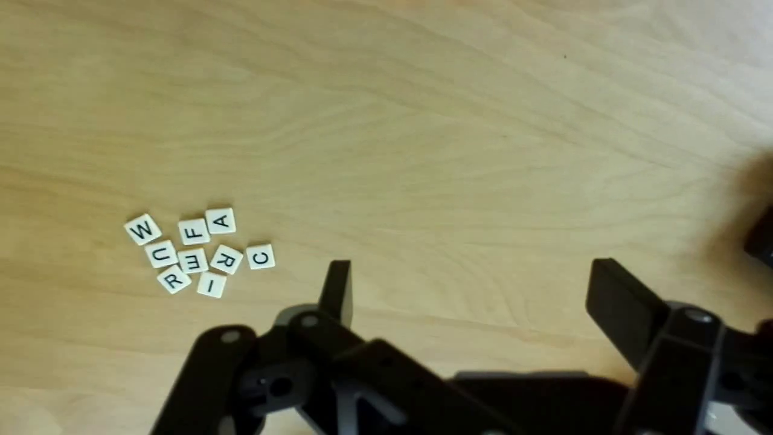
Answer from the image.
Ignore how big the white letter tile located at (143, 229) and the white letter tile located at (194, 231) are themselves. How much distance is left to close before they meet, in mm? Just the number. 14
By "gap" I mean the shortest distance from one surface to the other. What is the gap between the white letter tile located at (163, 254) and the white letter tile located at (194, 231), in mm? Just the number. 9
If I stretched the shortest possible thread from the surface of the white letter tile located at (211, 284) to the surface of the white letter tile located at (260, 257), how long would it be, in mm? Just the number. 21
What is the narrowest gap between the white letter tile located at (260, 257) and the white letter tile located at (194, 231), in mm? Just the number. 28
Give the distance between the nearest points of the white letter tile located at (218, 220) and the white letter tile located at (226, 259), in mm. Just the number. 10
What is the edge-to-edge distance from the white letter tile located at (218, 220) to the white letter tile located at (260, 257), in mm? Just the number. 16
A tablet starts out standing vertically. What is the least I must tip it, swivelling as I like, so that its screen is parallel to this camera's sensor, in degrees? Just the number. 68
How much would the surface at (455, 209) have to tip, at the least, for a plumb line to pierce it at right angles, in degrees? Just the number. 0
